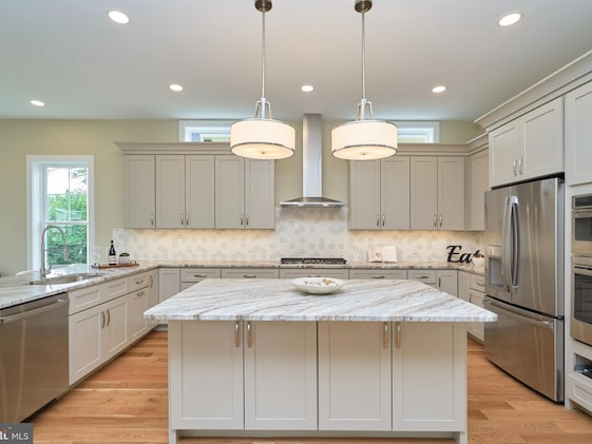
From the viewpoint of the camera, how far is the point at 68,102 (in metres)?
3.73

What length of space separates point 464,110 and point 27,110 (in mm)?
5671

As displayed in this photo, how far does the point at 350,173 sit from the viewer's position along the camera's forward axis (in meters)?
4.13

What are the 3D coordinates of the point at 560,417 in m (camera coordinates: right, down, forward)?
(1.85, 1.37, 2.11)

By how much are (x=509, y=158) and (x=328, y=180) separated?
2.20m

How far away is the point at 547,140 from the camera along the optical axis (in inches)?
90.5

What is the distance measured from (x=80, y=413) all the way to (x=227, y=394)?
1246 millimetres

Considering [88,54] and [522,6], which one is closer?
[522,6]

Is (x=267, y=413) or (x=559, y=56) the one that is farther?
(x=559, y=56)

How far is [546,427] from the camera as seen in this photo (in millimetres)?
2006

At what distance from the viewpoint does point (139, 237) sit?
4.36 meters

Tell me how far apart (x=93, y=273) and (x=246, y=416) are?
7.28 ft

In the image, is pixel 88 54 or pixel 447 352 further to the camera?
pixel 88 54

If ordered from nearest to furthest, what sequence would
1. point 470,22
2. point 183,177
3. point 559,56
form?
point 470,22 < point 559,56 < point 183,177

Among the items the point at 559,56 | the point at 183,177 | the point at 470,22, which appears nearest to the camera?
the point at 470,22

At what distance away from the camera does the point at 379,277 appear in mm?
3721

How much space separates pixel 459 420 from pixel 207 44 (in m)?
3.22

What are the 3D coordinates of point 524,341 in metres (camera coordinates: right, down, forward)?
(1.87, 0.97, 2.46)

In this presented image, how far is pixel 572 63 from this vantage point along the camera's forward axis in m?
2.01

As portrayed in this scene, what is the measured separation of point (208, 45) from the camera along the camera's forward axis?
8.29 feet

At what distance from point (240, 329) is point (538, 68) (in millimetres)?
3519

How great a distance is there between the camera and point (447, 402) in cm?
178

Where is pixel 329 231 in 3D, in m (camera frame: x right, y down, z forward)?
(0.49, 0.14, 4.34)
